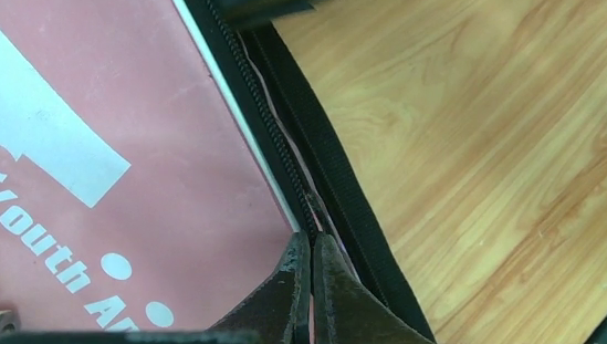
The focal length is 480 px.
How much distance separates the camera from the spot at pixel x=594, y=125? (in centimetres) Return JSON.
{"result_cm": 29.2}

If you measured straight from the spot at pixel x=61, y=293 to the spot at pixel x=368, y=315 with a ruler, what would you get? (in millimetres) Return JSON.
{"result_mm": 158}

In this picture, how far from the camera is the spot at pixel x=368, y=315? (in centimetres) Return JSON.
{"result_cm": 8.5}

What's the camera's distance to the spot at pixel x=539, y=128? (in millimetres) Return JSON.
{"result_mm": 283}

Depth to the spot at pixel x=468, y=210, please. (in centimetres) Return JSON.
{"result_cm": 26.3}

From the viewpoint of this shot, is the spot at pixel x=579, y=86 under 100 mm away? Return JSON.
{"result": false}

